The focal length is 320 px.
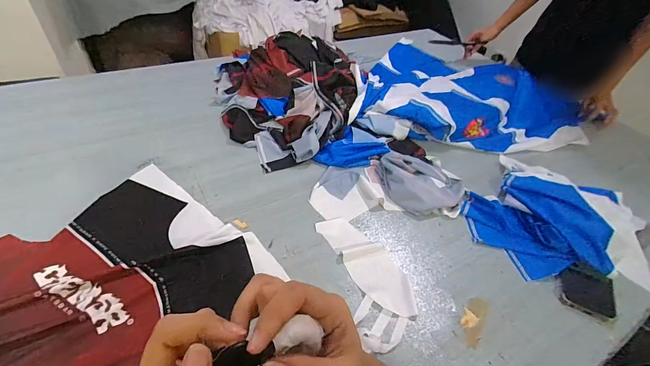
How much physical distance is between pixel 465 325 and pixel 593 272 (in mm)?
280

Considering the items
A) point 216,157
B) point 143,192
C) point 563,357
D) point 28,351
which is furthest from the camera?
point 216,157

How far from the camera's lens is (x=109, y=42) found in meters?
1.943

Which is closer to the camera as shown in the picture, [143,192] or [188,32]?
[143,192]

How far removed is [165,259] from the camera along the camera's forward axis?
0.547m

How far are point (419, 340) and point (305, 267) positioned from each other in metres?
0.215

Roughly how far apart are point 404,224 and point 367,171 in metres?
0.168

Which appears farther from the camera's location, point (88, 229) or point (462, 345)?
point (88, 229)

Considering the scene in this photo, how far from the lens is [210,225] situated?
0.606 metres

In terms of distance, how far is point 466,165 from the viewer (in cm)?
84.0

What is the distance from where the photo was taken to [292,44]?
40.43 inches

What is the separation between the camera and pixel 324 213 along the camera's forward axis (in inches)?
25.98

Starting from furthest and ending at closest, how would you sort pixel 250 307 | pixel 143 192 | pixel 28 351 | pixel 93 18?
pixel 93 18 → pixel 143 192 → pixel 28 351 → pixel 250 307

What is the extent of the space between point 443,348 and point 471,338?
5.1 centimetres

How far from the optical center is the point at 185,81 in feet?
3.382

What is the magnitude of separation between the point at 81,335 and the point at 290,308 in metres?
0.439

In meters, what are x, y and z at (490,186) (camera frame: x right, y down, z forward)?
(0.411, 0.008, 0.798)

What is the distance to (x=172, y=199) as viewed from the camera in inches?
25.60

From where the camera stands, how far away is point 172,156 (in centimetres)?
75.9

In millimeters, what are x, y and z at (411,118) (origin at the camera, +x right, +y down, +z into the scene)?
(237, -178, 879)

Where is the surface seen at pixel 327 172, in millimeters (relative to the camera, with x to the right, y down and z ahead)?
(5, -24, 745)

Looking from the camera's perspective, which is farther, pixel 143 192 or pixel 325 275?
pixel 143 192

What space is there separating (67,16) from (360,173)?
201.8 centimetres
